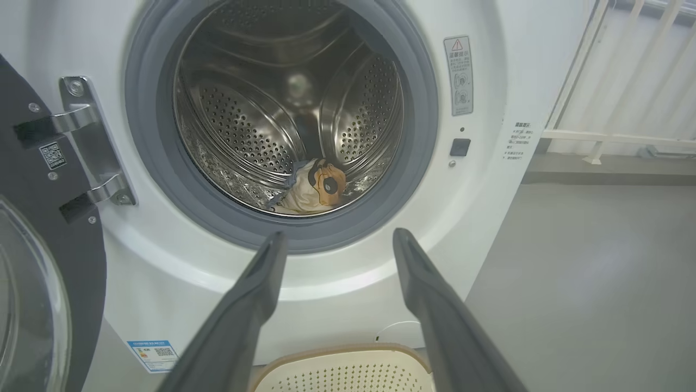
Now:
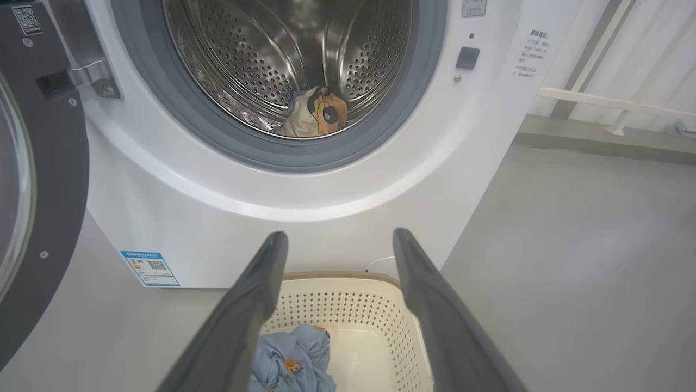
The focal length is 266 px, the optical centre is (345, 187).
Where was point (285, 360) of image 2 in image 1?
out of view
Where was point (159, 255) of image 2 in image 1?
[166, 342]
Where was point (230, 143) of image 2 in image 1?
[242, 233]
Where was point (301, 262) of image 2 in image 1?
[312, 339]
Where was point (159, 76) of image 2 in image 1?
[174, 182]
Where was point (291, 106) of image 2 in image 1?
[291, 178]
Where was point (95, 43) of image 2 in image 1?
[113, 158]
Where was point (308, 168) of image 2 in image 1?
[317, 249]
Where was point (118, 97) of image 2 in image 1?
[133, 203]
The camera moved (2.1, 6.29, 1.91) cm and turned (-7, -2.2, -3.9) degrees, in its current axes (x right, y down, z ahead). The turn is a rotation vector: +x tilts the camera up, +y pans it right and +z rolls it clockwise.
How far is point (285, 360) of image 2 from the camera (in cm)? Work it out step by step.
In image 1: out of view, so can't triangulate
Depth by eye: about 37.3 cm
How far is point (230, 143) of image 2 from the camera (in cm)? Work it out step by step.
In image 1: (242, 233)
Lens distortion: small
Corrected for the turn = (242, 233) rotated by (7, 2.2, 3.9) degrees = (253, 193)
Disparity in y = 193 - 143 = 50 px
Pixels from centre = 193 - 187 = 6 px
Depth = (focal length * move down - pixels from centre * move ahead) / disparity = (266 * 6.29 - 6 * 1.91) / 50 = (1673.14 - 11.46) / 50 = 1661.68 / 50 = 33.2 cm
